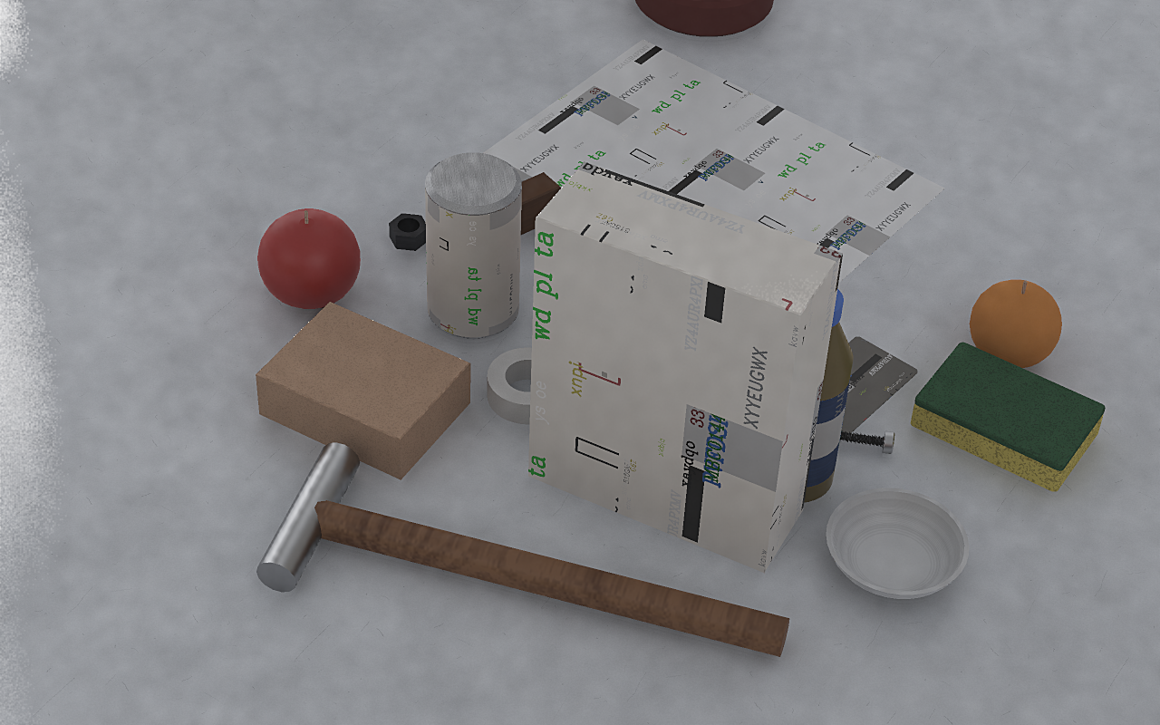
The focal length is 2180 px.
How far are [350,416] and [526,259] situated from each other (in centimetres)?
23.9

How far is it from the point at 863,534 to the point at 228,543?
16.17 inches

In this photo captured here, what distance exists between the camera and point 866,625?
1374mm

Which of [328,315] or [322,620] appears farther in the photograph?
[328,315]

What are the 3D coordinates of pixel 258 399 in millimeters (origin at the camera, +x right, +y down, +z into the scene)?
(-217, 25, 1478)

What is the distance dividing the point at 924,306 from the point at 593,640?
15.78 inches

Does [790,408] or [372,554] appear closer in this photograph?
[790,408]

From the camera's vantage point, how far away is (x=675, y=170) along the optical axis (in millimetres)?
1698

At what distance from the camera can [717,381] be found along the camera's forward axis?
131.3 centimetres

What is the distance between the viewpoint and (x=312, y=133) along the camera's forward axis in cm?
171.6

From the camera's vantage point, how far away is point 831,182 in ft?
5.559

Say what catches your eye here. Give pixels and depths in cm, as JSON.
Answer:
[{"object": "sponge", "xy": [1008, 416], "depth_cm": 147.5}, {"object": "box", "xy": [677, 362], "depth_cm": 131.9}]

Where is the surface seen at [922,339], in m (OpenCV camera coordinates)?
(0.246, -0.017, 1.568)

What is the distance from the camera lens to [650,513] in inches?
55.87

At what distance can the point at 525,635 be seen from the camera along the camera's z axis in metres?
1.358

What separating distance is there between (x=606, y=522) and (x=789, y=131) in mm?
449

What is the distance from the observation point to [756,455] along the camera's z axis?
4.386 ft

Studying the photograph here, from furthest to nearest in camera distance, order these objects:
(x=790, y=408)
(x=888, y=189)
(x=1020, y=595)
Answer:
(x=888, y=189)
(x=1020, y=595)
(x=790, y=408)
